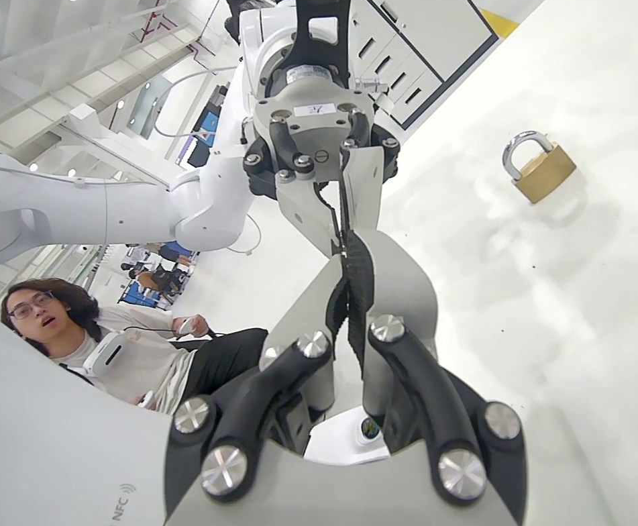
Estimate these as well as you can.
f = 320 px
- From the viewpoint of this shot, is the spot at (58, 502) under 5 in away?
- No
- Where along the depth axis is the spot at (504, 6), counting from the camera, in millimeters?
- It's roughly 1825 mm from the lens.
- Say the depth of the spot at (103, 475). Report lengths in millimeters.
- Maybe 272 mm.
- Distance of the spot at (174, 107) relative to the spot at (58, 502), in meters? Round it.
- It's about 6.14 m.
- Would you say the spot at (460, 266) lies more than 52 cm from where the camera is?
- No
